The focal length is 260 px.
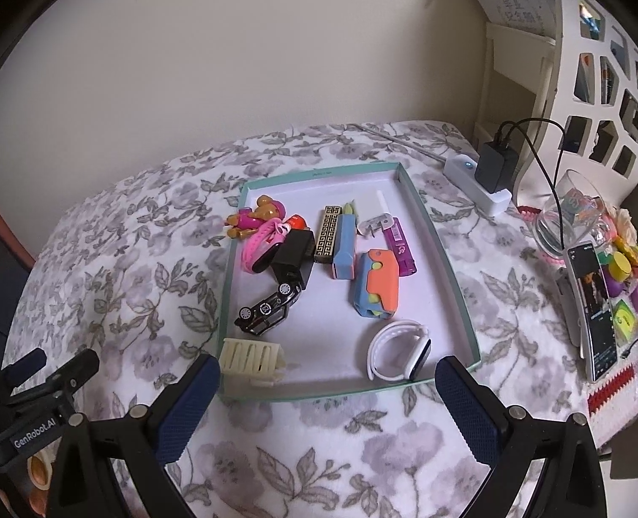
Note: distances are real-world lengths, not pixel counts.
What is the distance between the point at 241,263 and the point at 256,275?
0.99 inches

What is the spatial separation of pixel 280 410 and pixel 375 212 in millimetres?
225

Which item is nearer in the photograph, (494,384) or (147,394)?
(494,384)

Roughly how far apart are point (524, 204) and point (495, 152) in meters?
0.136

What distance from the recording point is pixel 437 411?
0.181m

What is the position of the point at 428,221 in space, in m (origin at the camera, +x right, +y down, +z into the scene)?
(0.125, -0.045, 0.279)

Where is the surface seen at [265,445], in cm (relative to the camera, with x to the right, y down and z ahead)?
(-4.8, 16.2, 18.3)

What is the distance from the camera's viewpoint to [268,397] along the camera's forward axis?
20.9 cm

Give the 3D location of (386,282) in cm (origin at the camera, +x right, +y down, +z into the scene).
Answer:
(6.4, 2.2, 24.1)

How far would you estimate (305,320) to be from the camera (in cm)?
25.2

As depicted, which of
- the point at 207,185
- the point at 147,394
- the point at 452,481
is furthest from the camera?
the point at 207,185

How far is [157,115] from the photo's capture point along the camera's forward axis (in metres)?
0.474

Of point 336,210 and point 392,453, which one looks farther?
point 336,210

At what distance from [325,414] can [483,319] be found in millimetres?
183

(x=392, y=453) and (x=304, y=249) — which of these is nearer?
(x=392, y=453)

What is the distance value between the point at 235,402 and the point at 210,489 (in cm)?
9.9

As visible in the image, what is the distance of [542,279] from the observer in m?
0.237

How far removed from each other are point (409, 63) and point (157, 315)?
0.641 m

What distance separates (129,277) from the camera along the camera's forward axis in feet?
1.089

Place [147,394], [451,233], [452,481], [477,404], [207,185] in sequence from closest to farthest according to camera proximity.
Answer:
1. [477,404]
2. [452,481]
3. [147,394]
4. [451,233]
5. [207,185]

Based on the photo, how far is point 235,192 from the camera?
0.405 m

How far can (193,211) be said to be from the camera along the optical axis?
0.396 meters

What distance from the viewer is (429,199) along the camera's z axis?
33.9 centimetres
